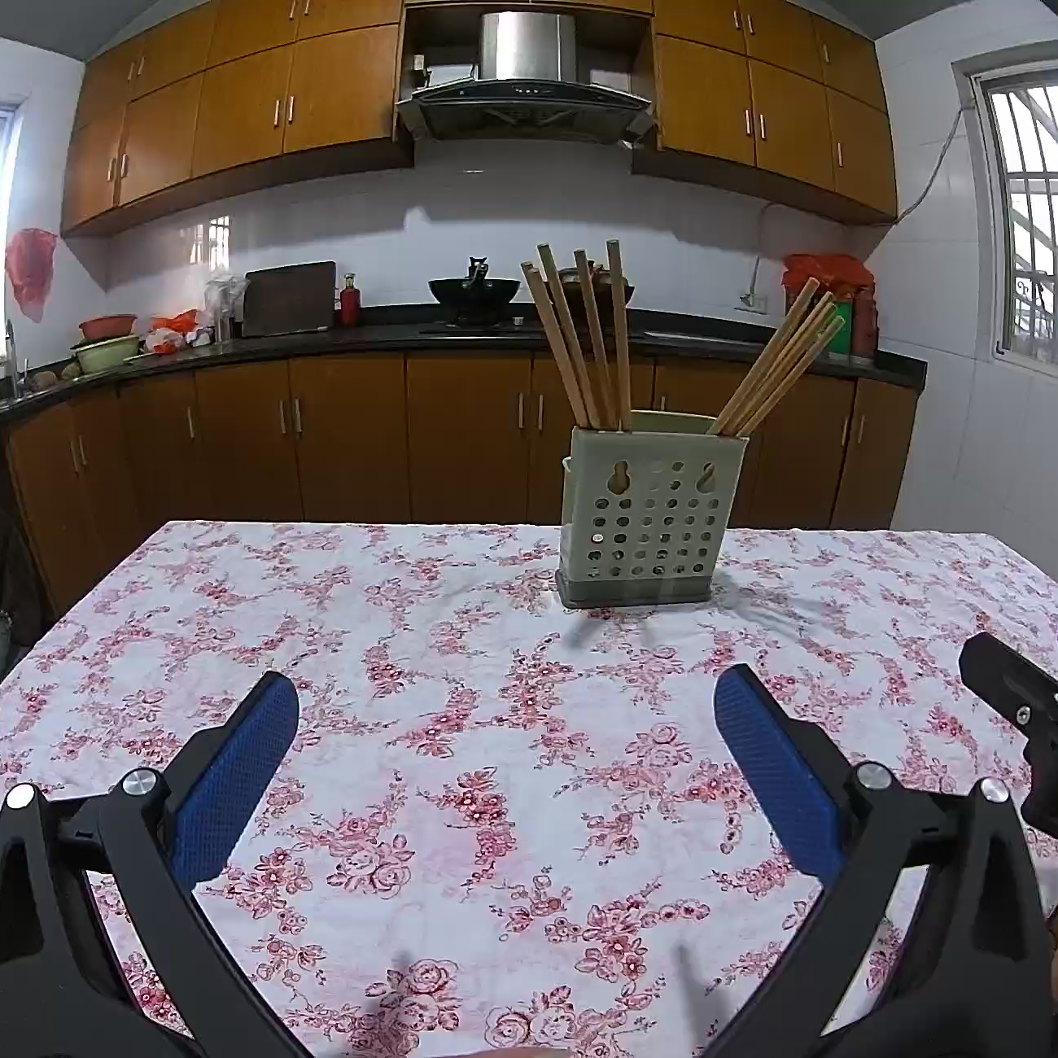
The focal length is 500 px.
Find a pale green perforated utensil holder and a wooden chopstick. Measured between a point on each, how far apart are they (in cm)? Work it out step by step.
Pale green perforated utensil holder: pixel (651, 494), depth ≈ 34.7 cm
Wooden chopstick: pixel (574, 391), depth ≈ 30.4 cm
Offset across the image ≈ 8.6 cm
Depth offset = 34.7 − 30.4 = 4.3 cm
Straight-line distance = √(offset across the image² + depth offset²) = √(8.6² + 4.3²) = 9.6 cm
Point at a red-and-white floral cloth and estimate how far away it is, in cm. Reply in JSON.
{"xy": [506, 835], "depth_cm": 20.4}
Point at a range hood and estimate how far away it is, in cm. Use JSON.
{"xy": [515, 97], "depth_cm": 117.1}
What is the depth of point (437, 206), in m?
1.67
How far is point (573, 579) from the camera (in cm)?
37.8
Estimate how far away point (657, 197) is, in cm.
165.3
